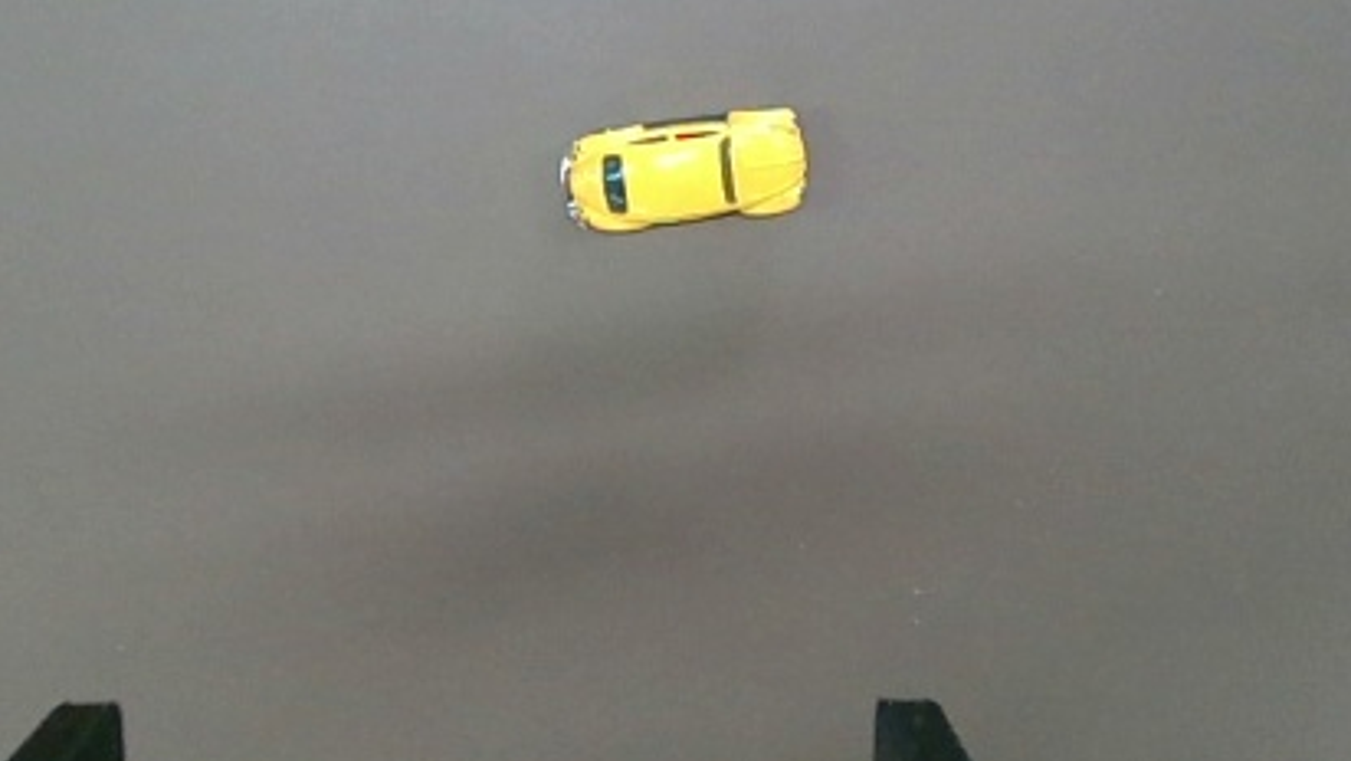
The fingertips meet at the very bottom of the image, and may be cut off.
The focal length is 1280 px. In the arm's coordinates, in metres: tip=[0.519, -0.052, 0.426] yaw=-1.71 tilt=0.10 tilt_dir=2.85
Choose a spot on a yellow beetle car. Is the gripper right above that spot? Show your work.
Yellow beetle car: at (723, 165)
Where the gripper would land: (574, 209)
Gap right in the picture ≈ 0.066 m
Gap up in the picture ≈ 0.022 m
Picture right, in the arm's axes = (cos(yaw), sin(yaw)) = (cos(-1.71), sin(-1.71)) = (-0.139, -0.990)
Picture up, in the arm's axes = (-sin(yaw), cos(yaw)) = (0.990, -0.139)
Move = gap right · picture right + gap up · picture up = 0.066 · (-0.139, -0.990) + 0.022 · (0.990, -0.139) = (0.013, -0.068) m
Goal = tip + move = (0.519, -0.052) + (0.013, -0.068) = (0.532, -0.120) m
Length of the move = √(0.013² + (-0.068)²) = 0.069 m
Lined up (within 0.02 m)? 0.069 ≥ 0.02, so no
